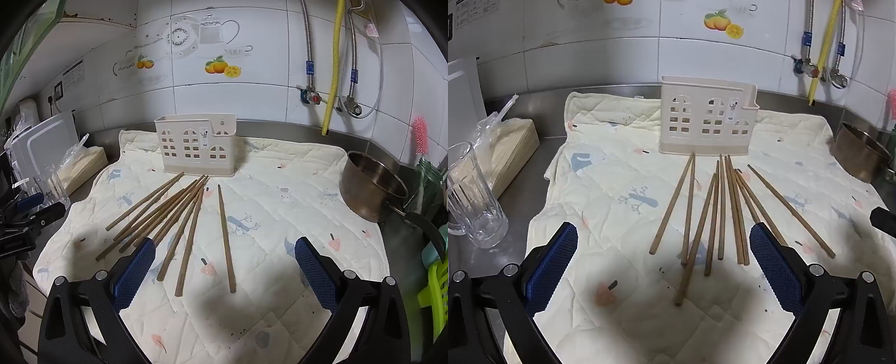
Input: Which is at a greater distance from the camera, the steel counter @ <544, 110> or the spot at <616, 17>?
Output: the steel counter @ <544, 110>
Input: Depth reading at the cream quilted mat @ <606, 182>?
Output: 13.2 inches
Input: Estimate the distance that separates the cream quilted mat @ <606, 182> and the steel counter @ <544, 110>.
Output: 10.8 inches
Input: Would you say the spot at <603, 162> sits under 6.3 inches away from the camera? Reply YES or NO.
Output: NO
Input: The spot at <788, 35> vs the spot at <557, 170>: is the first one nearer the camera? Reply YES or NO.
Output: NO
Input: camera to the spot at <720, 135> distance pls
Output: 15.7 inches
